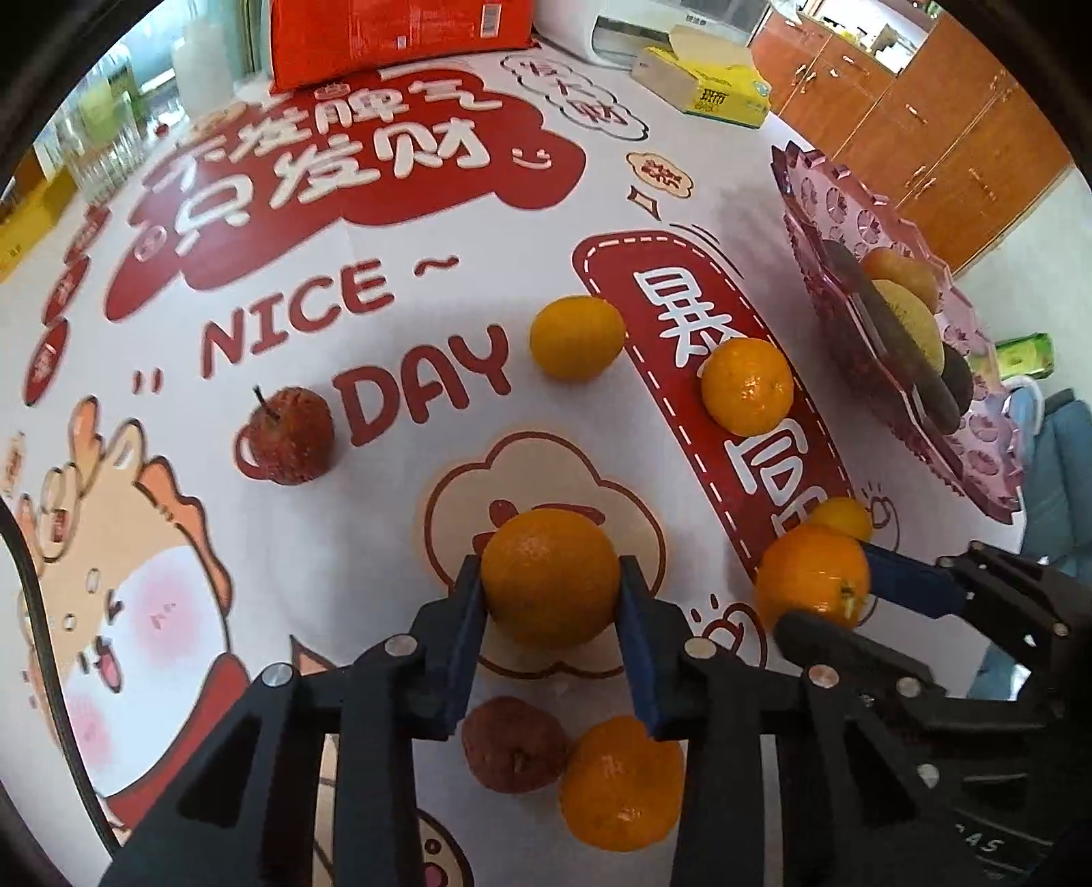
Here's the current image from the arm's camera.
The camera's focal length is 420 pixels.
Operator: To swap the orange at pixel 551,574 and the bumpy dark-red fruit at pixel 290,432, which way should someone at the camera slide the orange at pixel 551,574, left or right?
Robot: left
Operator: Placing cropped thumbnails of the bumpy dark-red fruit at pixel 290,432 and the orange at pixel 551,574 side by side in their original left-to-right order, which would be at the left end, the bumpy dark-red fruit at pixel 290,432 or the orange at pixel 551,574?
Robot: the bumpy dark-red fruit
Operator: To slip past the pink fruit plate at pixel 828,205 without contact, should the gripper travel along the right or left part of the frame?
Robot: left
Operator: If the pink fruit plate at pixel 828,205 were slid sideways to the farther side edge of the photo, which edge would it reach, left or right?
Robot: left
